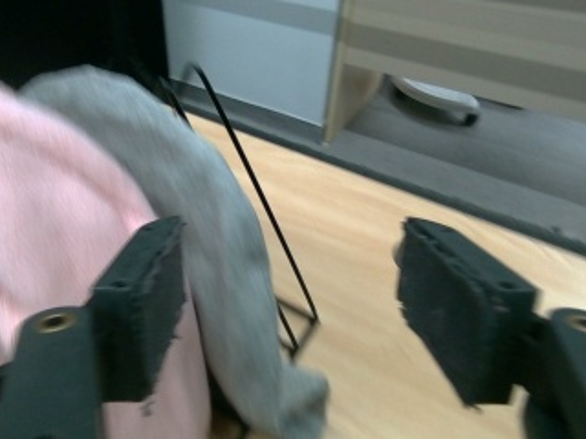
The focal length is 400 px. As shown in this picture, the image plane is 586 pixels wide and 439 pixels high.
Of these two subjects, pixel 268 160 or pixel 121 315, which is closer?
pixel 121 315

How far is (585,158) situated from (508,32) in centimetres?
76.8

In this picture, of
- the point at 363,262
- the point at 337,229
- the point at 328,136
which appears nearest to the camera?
the point at 363,262

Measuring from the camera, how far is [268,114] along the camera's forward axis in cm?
162.2

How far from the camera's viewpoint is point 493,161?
155.0 centimetres

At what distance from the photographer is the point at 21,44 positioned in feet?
3.870

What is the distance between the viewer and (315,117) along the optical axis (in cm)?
153.6

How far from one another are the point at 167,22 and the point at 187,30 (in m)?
0.107

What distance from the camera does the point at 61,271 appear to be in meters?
0.113

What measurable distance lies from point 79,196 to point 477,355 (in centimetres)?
12.0

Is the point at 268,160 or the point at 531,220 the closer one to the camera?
the point at 268,160

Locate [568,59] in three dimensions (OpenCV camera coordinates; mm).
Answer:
(710, -416, 1092)

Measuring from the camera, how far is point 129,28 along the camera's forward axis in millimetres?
1357

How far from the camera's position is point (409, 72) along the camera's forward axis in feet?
4.249

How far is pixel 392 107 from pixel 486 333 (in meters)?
1.870

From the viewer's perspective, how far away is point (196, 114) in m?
1.804

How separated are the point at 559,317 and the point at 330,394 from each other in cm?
22.4

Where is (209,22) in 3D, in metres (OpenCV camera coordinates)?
(-0.323, -0.761, 1.508)

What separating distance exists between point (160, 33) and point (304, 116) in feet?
1.973

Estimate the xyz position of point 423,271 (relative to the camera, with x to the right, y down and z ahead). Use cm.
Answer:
(2.9, 1.2, 9.3)

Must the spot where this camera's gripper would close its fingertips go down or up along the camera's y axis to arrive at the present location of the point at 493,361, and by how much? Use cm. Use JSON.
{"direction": "down", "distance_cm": 1.9}

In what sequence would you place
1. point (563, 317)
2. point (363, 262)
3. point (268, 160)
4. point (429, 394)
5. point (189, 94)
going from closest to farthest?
point (563, 317), point (429, 394), point (363, 262), point (268, 160), point (189, 94)

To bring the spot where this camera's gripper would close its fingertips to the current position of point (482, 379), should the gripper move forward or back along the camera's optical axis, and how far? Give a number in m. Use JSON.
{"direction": "back", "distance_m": 0.038}

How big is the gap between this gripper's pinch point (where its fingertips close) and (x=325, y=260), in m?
0.245

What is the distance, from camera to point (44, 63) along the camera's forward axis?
4.187 ft

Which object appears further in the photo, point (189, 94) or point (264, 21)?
point (189, 94)

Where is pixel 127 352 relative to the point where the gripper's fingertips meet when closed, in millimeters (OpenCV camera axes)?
(-28, 17, -45)
